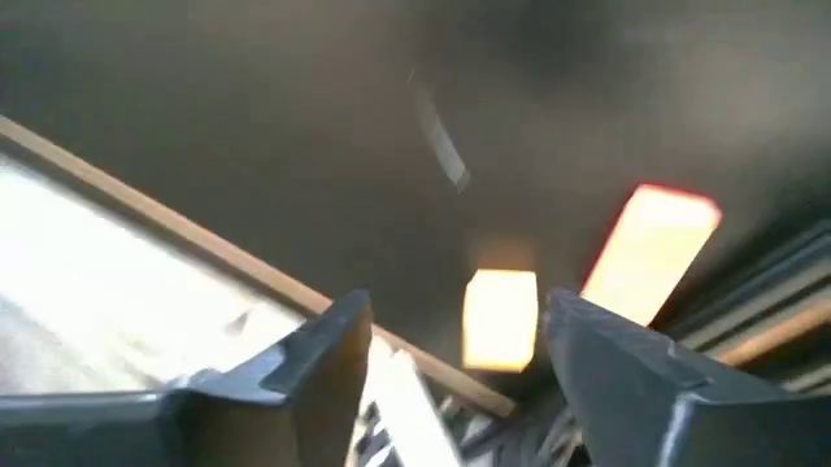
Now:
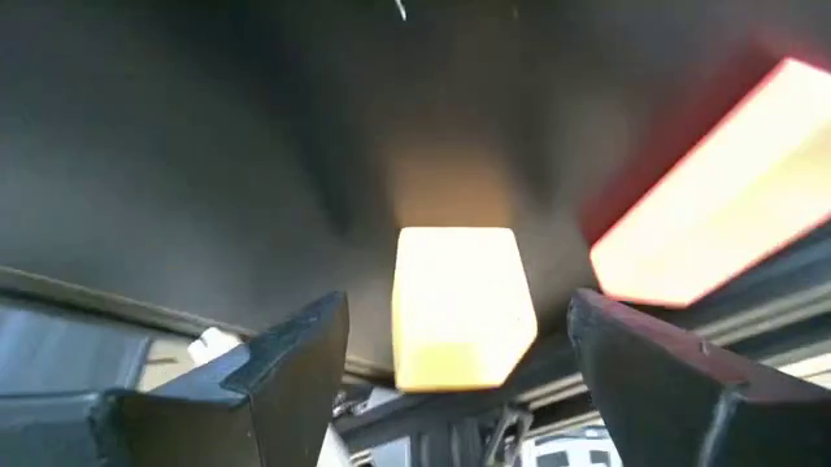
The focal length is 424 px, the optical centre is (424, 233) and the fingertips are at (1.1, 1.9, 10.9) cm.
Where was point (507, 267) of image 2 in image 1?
[528, 296]
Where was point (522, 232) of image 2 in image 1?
[539, 274]
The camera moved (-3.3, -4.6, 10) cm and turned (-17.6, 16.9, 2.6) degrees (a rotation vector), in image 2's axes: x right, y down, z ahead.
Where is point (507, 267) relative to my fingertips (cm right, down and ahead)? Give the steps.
Same point in image 1: (528, 296)
Lens distortion: small
With the camera's turn undone = (528, 296) rotated by (17.6, -16.9, -2.6) degrees = (400, 162)
Shift in x = 400 − 507 = -107 px
Pixels from centre = 400 − 424 = -24 px
Depth = (focal length × move right − pixels from centre × move ahead) ÷ shift = (424 × (-3.3) − (-24) × 10) ÷ (-107) = (-1399.2 − (-240)) ÷ (-107) = -1159.2 ÷ (-107) = 10.8 cm
Right of the camera = (x − centre x) × depth ÷ focal length = (507 − 424) × 10.8 ÷ 424 = 2.1 cm
Down from the camera = (y − centre y) × depth ÷ focal length = (267 − 233) × 10.8 ÷ 424 = 0.9 cm
From the fingertips = (right, down, depth) − fingertips = (2.1, 0.9, 10.8) − (1.1, 1.9, 10.9) = (1.0, -1.0, -0.1) cm
Is that point where the fingertips would close? yes
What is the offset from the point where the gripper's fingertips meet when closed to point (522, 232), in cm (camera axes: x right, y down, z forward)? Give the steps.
Same point in image 1: (539, 274)
Lens distortion: small
With the camera's turn undone = (539, 274) rotated by (17.6, -16.9, -2.6) degrees = (410, 140)
Shift in x = 410 − 522 = -112 px
Pixels from centre = 410 − 424 = -14 px
Depth = (focal length × move right − pixels from centre × move ahead) ÷ shift = (424 × (-3.3) − (-14) × 10) ÷ (-112) = (-1399.2 − (-140)) ÷ (-112) = -1259.2 ÷ (-112) = 11.2 cm
Right of the camera = (x − centre x) × depth ÷ focal length = (522 − 424) × 11.2 ÷ 424 = 2.6 cm
Down from the camera = (y − centre y) × depth ÷ focal length = (232 − 233) × 11.2 ÷ 424 = 0.0 cm
From the fingertips = (right, down, depth) − fingertips = (2.6, 0.0, 11.2) − (1.1, 1.9, 10.9) = (1.5, -1.9, 0.3) cm
Is that point where the fingertips would close? maybe
